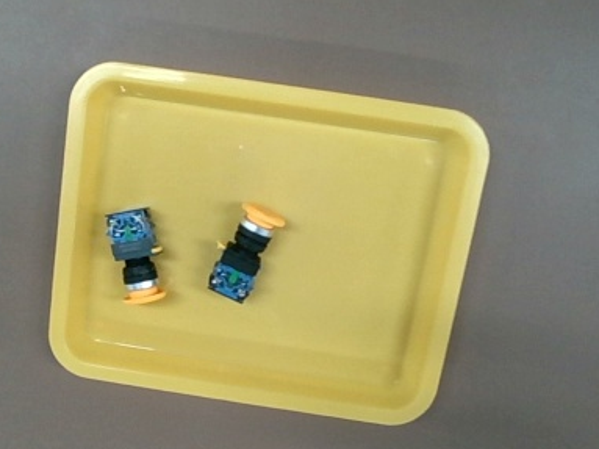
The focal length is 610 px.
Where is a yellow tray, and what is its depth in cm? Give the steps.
Pixel: (341, 330)
Endpoints: (60, 214), (462, 273)
Apparent size = sqrt((462 - 60)^2 + (273 - 214)^2) = 406 px
Actual size: about 33.0 cm
Depth = focal length * actual size / apparent size = 610 * 33.0 / 406 = 49.6 cm
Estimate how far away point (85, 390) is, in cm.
55.7
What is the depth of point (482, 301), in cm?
51.6
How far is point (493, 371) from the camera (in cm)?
52.7
